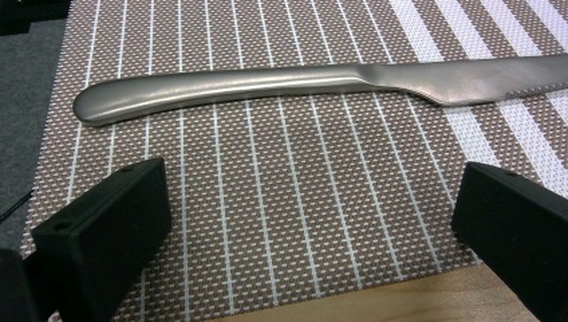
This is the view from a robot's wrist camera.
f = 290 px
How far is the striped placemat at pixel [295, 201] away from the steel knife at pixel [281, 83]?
roughly 46 millimetres
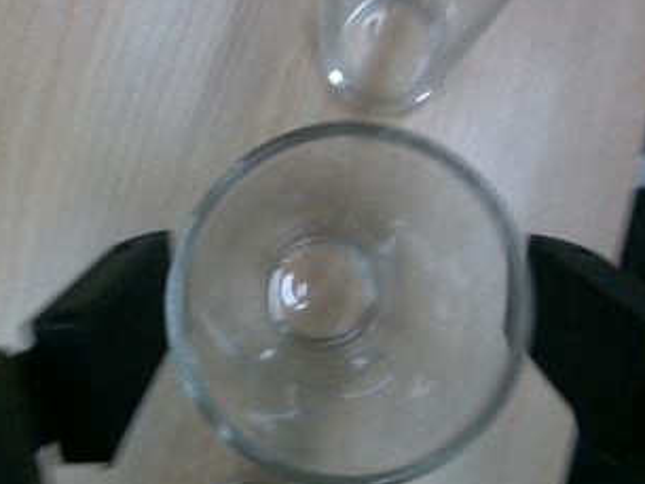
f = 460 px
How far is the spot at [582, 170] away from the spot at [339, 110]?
roughly 105 millimetres
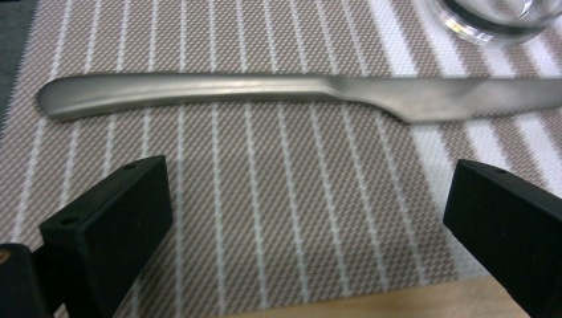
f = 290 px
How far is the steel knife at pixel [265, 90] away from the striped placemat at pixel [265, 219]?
roughly 49 millimetres
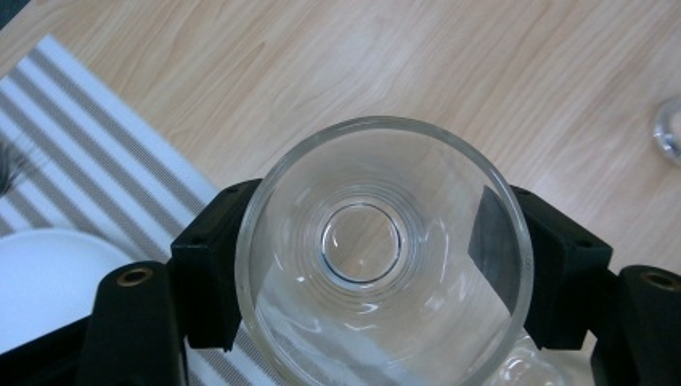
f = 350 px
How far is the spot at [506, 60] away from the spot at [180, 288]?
roughly 274 millimetres
